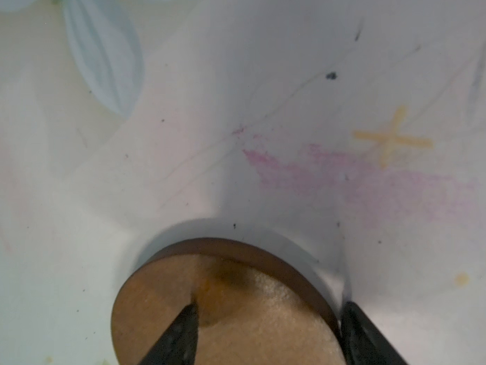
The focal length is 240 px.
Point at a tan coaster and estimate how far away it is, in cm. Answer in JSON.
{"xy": [262, 325], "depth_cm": 9.2}
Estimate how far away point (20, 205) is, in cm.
11.8
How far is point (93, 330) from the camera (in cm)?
13.3
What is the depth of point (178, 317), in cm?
8.4
